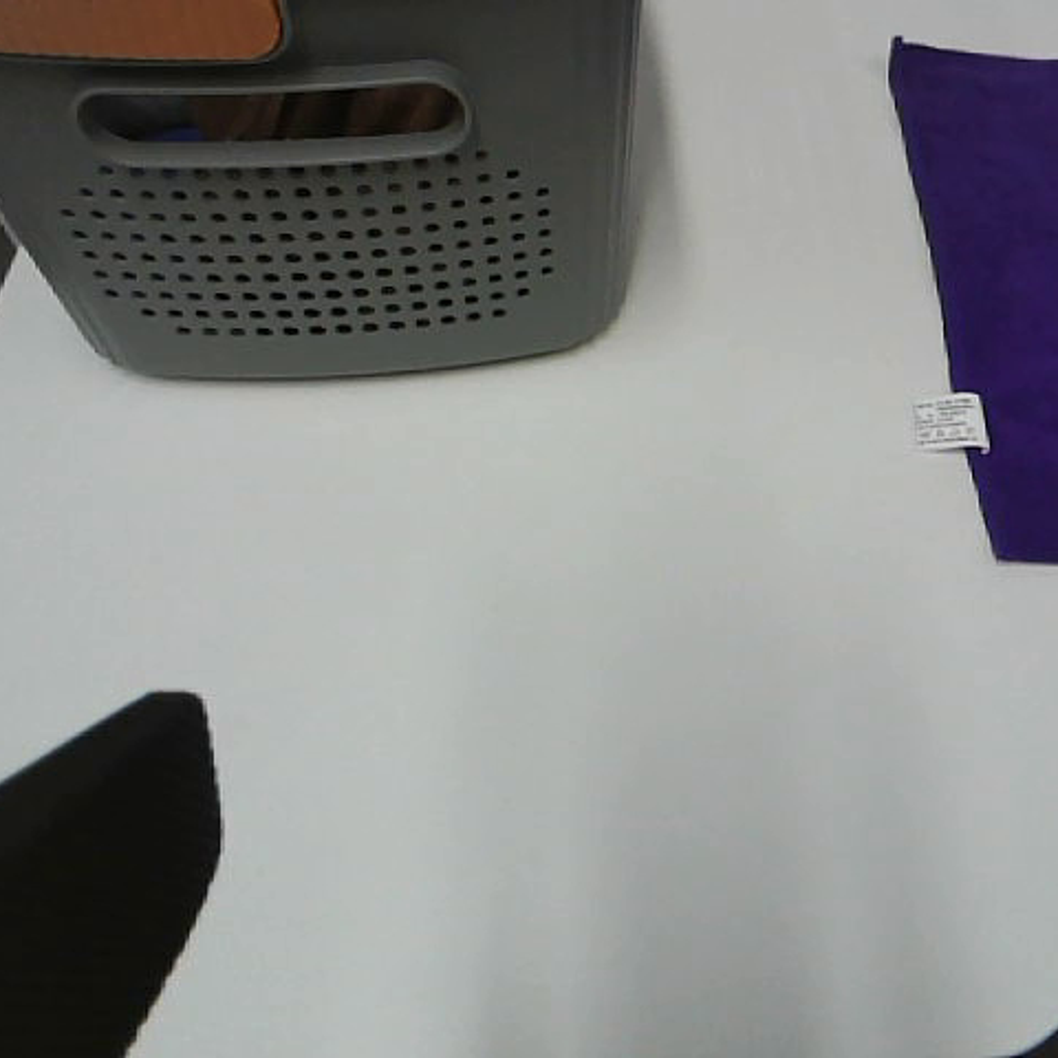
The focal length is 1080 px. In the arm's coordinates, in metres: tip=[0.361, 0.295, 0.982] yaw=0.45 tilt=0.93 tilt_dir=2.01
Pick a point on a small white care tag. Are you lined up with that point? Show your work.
Small white care tag: pixel (948, 419)
Spot straight below the gripper: (613, 1029)
Gap right in the picture ≈ 0.136 m
Gap up in the picture ≈ 0.232 m
Picture right, in the arm's axes = (cos(yaw), sin(yaw)) = (cos(0.45), sin(0.45)) = (0.900, 0.435)
Picture up, in the arm's axes = (-sin(yaw), cos(yaw)) = (-0.435, 0.900)
Move = gap right * picture right + gap up * picture up = 0.136 * (0.900, 0.435) + 0.232 * (-0.435, 0.900) = (0.021, 0.268) m
New position = tip + move = (0.361, 0.295) + (0.021, 0.268) = (0.382, 0.563) m
Length of the move = sqrt(0.021^2 + 0.268^2) = 0.269 m
Lined up (within 0.02 m)? 0.269 >= 0.02, so no
